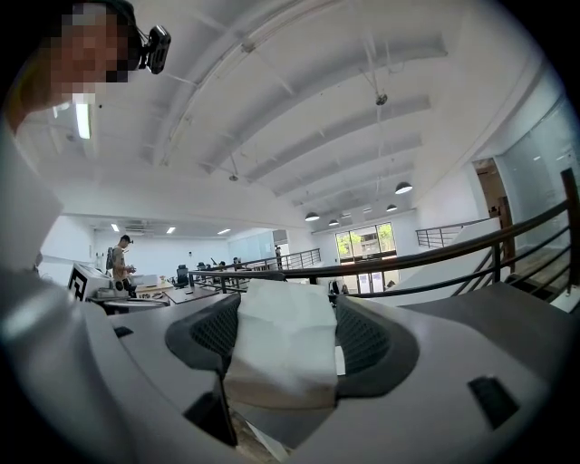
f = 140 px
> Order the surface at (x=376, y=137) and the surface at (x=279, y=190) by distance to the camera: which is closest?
surface at (x=376, y=137)
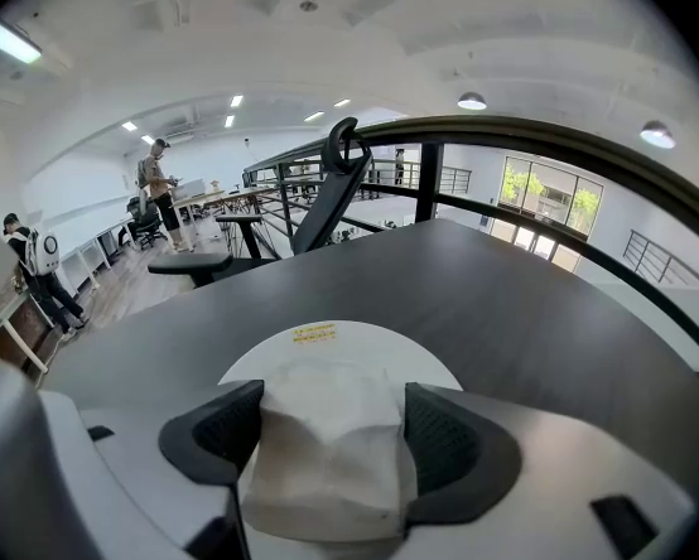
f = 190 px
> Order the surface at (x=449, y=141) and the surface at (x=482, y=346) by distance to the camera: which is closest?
surface at (x=482, y=346)
